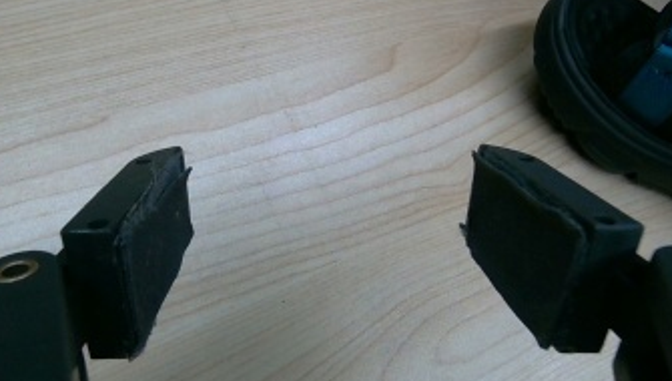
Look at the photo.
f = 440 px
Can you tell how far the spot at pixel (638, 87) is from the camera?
The spot at pixel (638, 87) has a depth from the camera of 18.3 centimeters.

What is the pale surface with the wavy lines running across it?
It is a light wood-grain surface.

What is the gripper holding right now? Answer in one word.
Nothing

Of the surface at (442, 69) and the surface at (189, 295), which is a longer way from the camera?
From the camera's viewpoint, the farther of the surface at (442, 69) and the surface at (189, 295) is the surface at (442, 69).

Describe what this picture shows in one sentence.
Two black gripper fingers are open above a light wood-grain surface, with part of a rounded black object with something blue inside it at the upper right.

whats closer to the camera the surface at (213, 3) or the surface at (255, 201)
From the camera's viewpoint, the closer of the surface at (213, 3) and the surface at (255, 201) is the surface at (255, 201).

